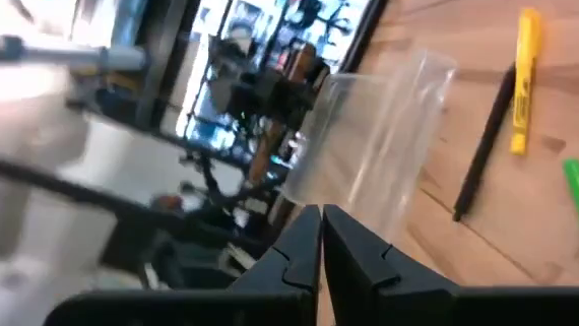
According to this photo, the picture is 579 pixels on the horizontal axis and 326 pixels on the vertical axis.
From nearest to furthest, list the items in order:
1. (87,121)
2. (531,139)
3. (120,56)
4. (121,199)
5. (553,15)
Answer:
(531,139) < (553,15) < (121,199) < (87,121) < (120,56)

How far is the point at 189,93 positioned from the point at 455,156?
4.003m

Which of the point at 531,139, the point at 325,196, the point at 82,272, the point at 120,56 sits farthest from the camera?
the point at 120,56

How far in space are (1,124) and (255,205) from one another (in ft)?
9.996

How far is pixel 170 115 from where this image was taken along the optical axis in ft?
11.880

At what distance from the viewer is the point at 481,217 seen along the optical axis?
0.844ft

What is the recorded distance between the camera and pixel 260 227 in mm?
891

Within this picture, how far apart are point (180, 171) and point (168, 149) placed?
0.262 meters

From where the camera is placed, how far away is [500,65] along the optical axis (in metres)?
0.299

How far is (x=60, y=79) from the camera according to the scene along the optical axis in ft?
10.541

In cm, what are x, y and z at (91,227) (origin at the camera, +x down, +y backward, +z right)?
(57.7, -293.2, -175.0)

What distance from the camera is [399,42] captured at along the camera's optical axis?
0.536 m

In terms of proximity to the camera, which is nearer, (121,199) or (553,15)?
(553,15)

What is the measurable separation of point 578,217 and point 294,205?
617mm

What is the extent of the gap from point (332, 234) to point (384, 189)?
35.2 centimetres

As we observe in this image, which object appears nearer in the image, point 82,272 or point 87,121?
point 82,272

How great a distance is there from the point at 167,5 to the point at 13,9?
4.965ft

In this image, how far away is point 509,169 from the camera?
0.816 ft

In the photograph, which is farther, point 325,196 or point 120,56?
point 120,56

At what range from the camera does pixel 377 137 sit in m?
0.494

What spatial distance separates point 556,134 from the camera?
22.2 cm

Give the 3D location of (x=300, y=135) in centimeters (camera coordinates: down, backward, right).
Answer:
(-4.7, -57.5, 1.9)

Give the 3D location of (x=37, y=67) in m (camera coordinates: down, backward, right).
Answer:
(-0.860, -2.999, -2.273)
